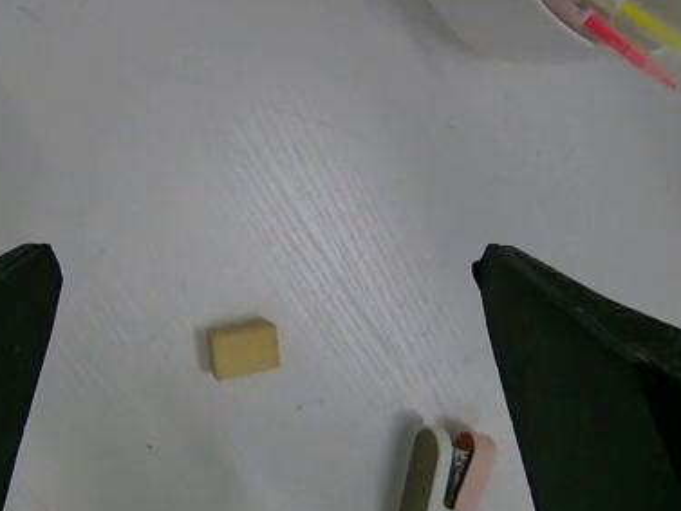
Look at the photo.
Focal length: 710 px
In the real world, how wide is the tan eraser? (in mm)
33
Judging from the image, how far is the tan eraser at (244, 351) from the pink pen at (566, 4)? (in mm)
215
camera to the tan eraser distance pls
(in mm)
342
